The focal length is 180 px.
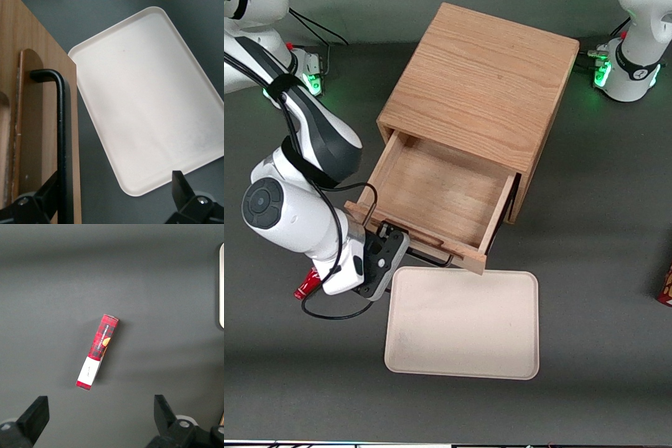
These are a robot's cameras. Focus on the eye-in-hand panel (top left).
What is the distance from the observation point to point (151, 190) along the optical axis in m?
0.367

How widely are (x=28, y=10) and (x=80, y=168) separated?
0.324 m

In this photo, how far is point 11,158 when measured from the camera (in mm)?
134

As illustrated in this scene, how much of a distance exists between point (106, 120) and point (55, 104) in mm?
225

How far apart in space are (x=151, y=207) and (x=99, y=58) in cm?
36.1

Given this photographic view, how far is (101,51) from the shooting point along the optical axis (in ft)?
1.483

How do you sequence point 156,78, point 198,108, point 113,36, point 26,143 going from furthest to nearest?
1. point 113,36
2. point 156,78
3. point 198,108
4. point 26,143

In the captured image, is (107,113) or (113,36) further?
(113,36)

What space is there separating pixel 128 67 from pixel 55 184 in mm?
348

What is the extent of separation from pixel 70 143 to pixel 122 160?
0.269 meters

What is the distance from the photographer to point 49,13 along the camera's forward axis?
20.24 inches

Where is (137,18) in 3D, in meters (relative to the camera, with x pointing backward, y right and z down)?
(-0.446, 0.065, -0.234)

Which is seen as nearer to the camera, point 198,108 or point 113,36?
point 198,108

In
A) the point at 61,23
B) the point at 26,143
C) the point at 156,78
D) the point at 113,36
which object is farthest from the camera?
the point at 61,23

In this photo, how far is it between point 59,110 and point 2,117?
0.040 meters

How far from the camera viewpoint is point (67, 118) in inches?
5.62

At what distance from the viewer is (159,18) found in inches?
17.08

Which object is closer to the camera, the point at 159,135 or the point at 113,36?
the point at 159,135

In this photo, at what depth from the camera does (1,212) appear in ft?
0.335

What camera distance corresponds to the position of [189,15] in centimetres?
41.8

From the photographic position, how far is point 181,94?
1.270 ft

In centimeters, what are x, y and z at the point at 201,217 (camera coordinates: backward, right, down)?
(-7.8, 4.1, 4.8)

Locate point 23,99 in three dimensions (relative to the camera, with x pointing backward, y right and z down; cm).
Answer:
(-14.8, -7.0, -1.0)
